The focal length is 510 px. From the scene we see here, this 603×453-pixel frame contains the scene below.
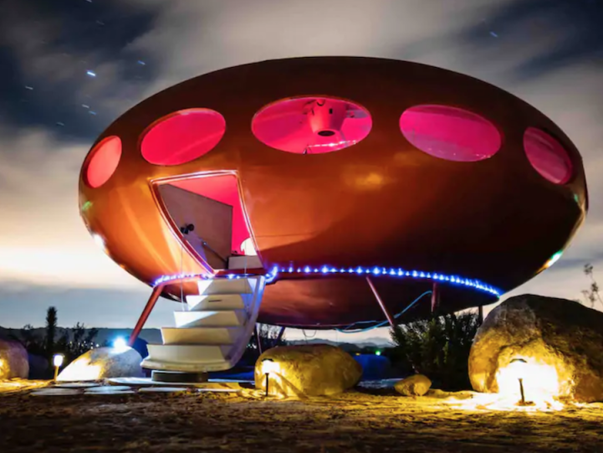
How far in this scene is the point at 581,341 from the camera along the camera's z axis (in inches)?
249

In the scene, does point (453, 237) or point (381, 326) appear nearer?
point (453, 237)

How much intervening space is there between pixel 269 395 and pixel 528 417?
3.54 m

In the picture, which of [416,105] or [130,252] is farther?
[130,252]

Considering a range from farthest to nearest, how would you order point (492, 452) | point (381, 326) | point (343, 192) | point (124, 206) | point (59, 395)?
point (381, 326), point (124, 206), point (343, 192), point (59, 395), point (492, 452)

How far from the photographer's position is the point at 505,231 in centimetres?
942

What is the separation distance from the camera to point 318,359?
24.5 feet

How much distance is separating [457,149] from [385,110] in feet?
12.7

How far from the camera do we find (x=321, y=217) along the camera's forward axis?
8.70 metres

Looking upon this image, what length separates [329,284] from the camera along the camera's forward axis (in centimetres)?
1002

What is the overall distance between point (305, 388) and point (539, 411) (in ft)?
10.1

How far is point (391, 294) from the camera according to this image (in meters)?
10.3

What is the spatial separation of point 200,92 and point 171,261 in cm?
331

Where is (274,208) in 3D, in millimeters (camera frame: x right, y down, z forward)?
(-450, -300, 8753)

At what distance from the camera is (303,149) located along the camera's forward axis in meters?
13.0

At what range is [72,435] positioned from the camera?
12.8 feet

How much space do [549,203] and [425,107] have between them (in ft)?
10.5

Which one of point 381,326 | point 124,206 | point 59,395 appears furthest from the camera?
point 381,326

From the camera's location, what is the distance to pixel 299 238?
8.93 m

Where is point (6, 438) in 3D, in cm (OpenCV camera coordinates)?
(-210, 151, 379)

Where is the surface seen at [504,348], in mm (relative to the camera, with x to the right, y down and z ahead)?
(2715, 1631, 6709)

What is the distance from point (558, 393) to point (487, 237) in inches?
147

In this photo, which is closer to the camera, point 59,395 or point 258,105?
point 59,395
